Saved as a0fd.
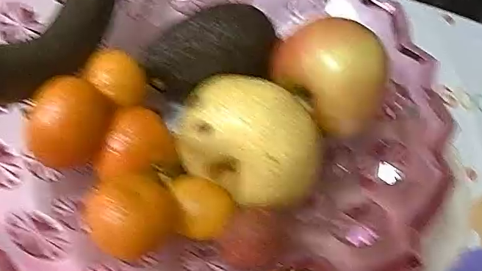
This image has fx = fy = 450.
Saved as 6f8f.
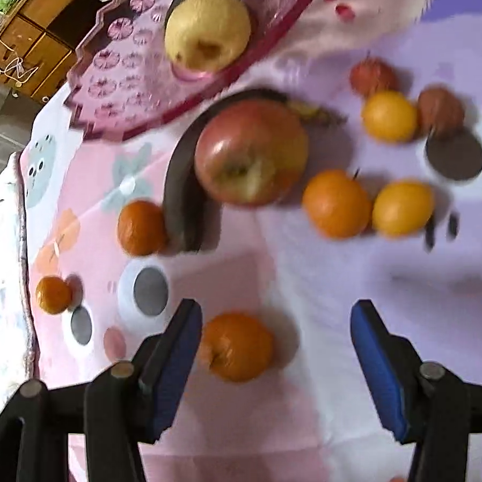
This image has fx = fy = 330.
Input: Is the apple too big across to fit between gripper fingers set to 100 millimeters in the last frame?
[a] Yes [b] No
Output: [b] No
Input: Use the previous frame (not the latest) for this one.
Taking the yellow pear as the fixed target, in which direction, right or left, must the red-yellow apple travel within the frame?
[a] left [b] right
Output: [a] left
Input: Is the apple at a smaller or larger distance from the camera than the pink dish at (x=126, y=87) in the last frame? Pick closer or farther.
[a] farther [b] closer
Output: [b] closer
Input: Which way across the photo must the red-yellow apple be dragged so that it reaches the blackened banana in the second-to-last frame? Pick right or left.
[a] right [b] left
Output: [b] left
